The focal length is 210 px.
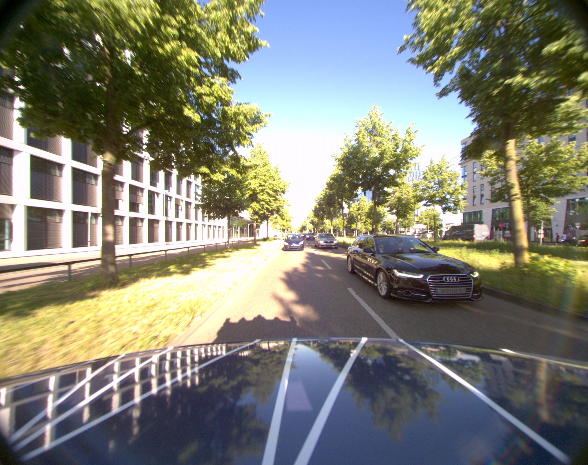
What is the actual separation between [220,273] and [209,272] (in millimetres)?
497

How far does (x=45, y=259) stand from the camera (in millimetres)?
13075

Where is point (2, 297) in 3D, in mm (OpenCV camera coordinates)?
(-7793, 1662, 5499)

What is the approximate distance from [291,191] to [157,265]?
19120mm

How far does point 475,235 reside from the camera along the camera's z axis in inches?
1047

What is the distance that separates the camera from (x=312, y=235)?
41.9m

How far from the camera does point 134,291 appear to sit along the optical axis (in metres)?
5.84

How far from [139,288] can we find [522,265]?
10459 mm

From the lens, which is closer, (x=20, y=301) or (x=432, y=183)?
(x=20, y=301)

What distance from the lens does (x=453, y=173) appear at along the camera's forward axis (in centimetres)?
2389

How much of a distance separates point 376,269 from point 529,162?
16611 millimetres

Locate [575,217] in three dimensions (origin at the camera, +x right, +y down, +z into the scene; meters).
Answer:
(42.44, -2.61, 31.25)

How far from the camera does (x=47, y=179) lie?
573 inches

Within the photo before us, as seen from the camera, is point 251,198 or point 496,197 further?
point 251,198

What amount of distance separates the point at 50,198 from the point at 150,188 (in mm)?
10107

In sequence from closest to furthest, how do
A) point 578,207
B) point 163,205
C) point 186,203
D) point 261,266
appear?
point 261,266 < point 163,205 < point 186,203 < point 578,207

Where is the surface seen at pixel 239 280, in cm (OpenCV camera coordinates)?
(-186, 154, 693)

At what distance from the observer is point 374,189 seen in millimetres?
15672

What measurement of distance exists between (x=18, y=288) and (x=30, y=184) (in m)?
11.5

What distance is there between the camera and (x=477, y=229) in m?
26.4

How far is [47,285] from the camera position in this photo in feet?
23.4

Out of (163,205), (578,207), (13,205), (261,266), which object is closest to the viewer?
(261,266)

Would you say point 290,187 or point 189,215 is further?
point 189,215
